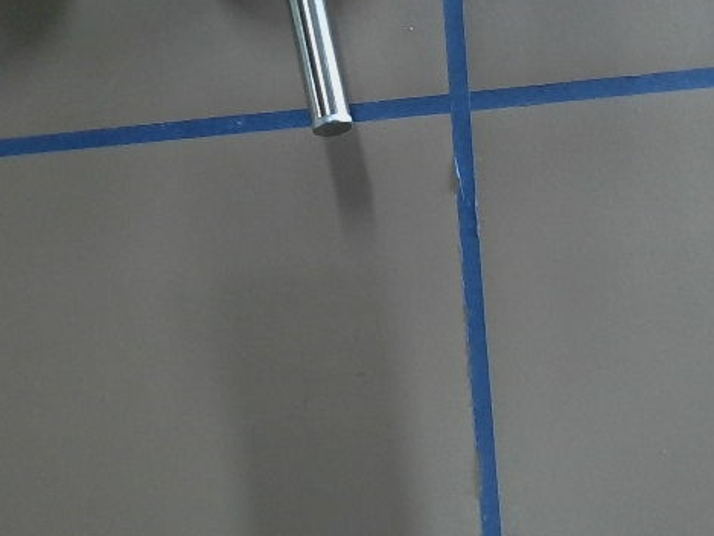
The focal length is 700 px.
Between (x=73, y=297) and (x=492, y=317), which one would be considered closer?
(x=492, y=317)

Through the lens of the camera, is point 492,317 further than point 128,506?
No

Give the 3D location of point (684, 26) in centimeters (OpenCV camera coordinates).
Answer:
(16.6, -12.3, 34.5)

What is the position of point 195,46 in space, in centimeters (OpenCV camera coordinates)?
(-8.8, -12.1, 38.7)

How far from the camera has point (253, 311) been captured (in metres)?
0.384

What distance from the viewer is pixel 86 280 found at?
39.9 centimetres

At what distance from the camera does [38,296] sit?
15.88 inches

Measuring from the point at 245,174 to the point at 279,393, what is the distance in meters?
0.119

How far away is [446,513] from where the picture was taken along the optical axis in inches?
14.50

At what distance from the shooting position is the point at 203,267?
1.273 feet

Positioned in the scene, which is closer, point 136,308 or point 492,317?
point 492,317

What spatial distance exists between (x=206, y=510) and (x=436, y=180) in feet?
0.710

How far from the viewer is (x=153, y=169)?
392mm

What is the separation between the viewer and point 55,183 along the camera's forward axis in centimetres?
40.1

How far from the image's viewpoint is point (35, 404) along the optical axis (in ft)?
1.327

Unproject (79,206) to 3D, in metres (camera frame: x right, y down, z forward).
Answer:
(-0.153, -0.034, 0.399)

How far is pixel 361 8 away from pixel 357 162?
8.2cm

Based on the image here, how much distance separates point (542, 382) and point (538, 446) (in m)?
0.033

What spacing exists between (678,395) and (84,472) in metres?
0.320

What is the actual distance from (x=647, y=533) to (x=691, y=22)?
0.261 m

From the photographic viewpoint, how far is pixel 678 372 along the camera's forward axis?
34.8 cm
